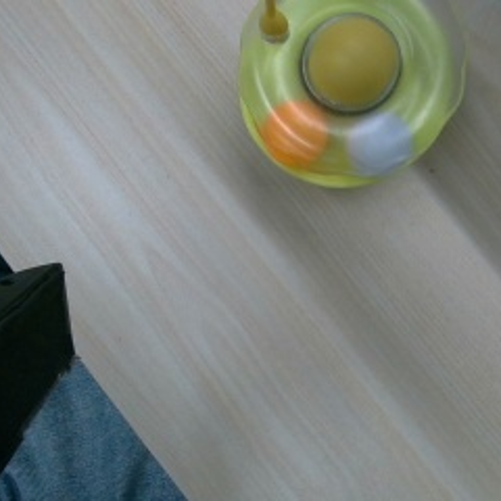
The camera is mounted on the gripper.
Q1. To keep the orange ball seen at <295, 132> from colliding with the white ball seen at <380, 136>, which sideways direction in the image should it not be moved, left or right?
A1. Right.

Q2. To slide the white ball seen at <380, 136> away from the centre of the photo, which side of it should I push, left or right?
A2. Left.

